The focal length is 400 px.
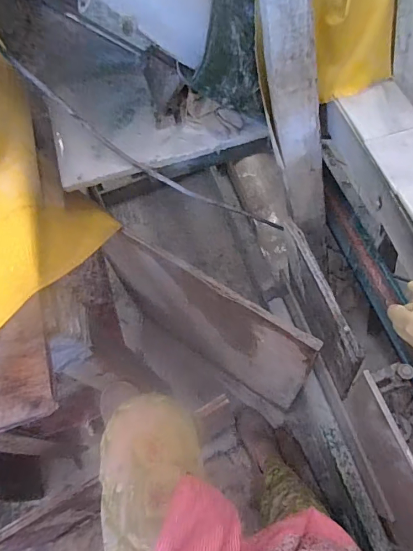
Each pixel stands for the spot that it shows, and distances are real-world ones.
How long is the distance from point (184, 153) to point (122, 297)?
779 mm

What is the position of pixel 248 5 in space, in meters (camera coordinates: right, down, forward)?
(0.060, -0.370, 0.560)

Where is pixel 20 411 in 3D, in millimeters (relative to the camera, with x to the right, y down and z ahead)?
(-208, 153, 457)

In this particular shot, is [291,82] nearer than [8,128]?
Yes

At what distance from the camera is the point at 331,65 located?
0.64 meters

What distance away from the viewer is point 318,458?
106.6cm

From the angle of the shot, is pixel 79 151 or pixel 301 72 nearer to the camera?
pixel 301 72

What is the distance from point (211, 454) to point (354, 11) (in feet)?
3.44

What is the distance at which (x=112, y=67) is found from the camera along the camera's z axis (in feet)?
2.60

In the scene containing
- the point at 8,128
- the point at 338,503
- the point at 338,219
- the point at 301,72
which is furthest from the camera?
the point at 338,503

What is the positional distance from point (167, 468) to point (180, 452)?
0.02m

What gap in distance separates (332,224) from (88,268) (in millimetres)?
639

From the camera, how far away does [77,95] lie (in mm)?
813

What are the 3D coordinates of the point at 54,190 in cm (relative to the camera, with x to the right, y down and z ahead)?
(-28.7, -16.0, 79.2)

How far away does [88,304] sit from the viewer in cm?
106.6

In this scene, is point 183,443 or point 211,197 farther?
point 211,197

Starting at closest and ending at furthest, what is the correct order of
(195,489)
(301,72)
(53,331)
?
1. (195,489)
2. (53,331)
3. (301,72)

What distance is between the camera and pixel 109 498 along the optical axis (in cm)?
39.1

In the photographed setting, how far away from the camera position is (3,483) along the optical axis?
0.91 meters

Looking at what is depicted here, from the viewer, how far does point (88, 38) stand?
2.478 feet

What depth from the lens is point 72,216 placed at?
78.3 cm

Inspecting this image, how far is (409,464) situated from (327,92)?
603 mm

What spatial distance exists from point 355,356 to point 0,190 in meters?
0.60
